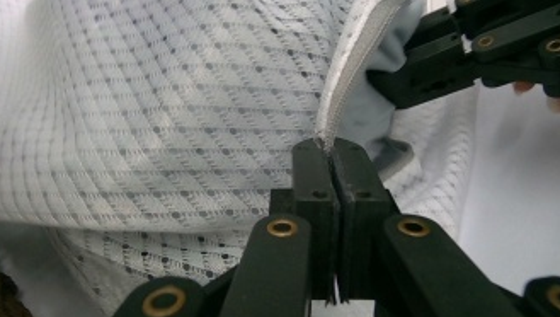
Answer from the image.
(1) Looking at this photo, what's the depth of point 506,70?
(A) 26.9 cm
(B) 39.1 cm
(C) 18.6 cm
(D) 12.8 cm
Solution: (D)
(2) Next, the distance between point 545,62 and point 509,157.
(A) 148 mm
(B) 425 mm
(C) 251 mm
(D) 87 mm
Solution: (D)
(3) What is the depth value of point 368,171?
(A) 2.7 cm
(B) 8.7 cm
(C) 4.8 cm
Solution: (B)
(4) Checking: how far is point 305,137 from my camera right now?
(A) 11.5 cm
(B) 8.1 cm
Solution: (A)
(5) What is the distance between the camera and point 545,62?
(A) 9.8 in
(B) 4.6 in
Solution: (B)
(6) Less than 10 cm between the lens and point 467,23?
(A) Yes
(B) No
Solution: (B)
